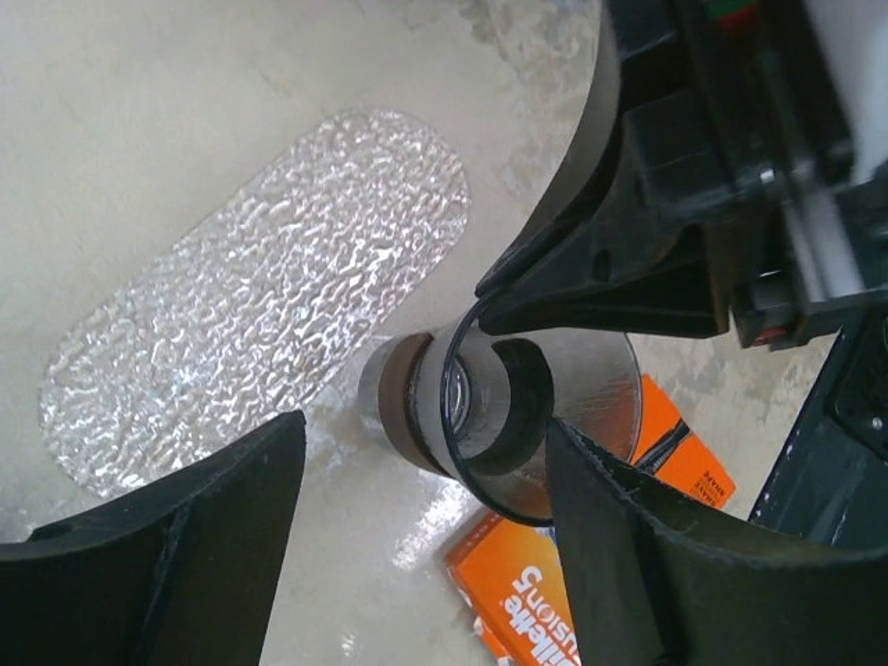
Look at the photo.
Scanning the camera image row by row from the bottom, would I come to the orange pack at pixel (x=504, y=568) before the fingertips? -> yes
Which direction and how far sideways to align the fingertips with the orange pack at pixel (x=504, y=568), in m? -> 0.037 to the right
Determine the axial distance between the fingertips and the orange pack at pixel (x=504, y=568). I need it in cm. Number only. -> 2.4
